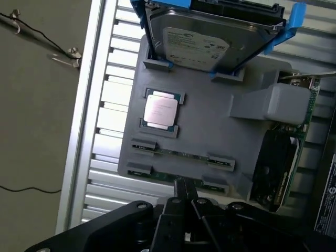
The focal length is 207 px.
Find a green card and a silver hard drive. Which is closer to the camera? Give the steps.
Green card: at (280, 168), depth ≈ 23.1 cm
Silver hard drive: at (210, 45), depth ≈ 18.7 cm
Depths: 18.7 < 23.1
Closer to the camera: silver hard drive
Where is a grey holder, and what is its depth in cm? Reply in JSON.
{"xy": [210, 126], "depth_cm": 29.7}
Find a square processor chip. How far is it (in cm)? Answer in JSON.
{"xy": [160, 109], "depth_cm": 28.3}
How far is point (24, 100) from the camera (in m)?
1.157
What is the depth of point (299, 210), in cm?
31.6
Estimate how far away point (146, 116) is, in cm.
28.4
